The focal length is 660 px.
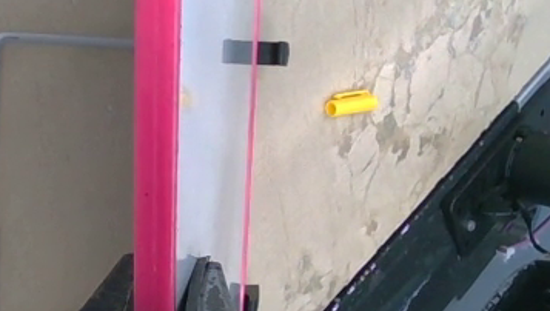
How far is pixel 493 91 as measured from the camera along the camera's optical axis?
59.7cm

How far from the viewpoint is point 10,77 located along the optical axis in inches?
11.46

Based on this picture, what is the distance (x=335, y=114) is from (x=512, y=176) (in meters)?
0.24

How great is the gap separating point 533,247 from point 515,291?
53.8 cm

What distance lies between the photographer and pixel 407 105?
1.678 feet

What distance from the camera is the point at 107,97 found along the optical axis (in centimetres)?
32.8

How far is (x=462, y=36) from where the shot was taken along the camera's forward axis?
54.4cm

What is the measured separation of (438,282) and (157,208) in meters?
0.53

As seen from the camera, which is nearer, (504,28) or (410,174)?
(410,174)

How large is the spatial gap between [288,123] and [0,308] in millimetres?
206

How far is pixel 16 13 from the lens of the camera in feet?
0.94

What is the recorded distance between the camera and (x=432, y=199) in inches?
22.09

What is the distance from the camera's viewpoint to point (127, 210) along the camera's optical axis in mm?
352

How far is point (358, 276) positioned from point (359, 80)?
15.4 cm

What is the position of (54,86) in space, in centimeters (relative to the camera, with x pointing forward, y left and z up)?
(30.8, 10.6, 3.3)

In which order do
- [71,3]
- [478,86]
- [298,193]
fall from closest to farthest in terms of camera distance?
[71,3], [298,193], [478,86]

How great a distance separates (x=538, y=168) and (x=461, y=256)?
0.10 m

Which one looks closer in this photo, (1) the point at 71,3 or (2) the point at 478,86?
(1) the point at 71,3

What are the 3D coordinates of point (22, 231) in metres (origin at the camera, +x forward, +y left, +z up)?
(0.311, 0.124, -0.037)

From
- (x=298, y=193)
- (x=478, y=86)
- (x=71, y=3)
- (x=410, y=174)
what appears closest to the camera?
(x=71, y=3)

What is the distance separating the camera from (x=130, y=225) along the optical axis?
0.35 m

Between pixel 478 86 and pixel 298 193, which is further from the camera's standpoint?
pixel 478 86

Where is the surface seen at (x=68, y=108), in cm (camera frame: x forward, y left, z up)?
(31.4, 10.1, 2.3)
